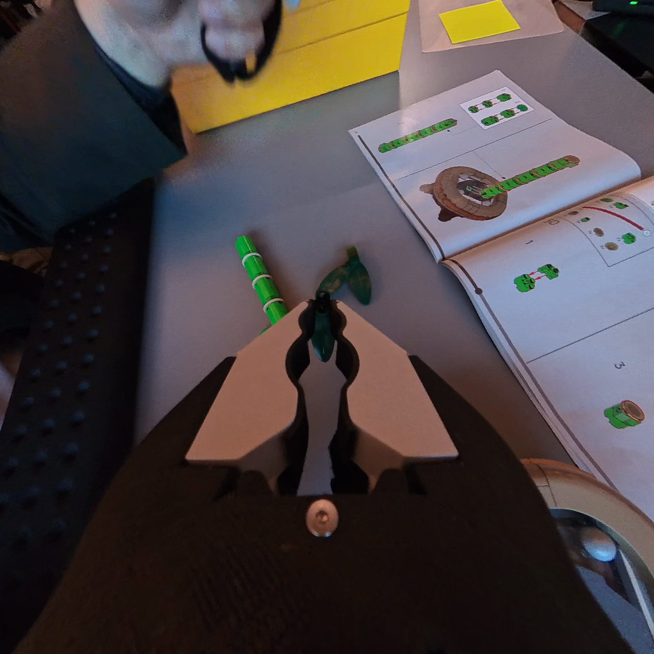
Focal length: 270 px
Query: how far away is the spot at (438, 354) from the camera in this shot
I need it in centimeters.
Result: Approximately 19 cm
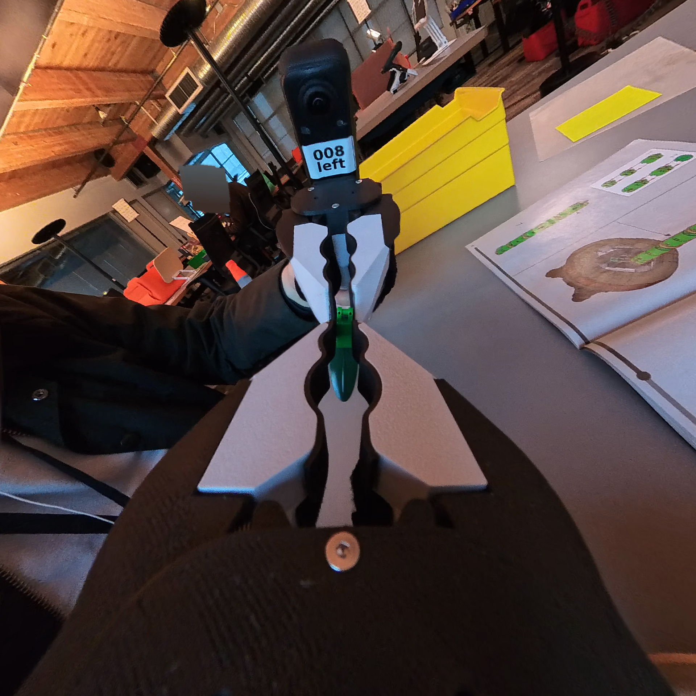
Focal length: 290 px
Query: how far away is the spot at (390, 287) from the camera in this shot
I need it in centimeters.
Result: Approximately 27 cm
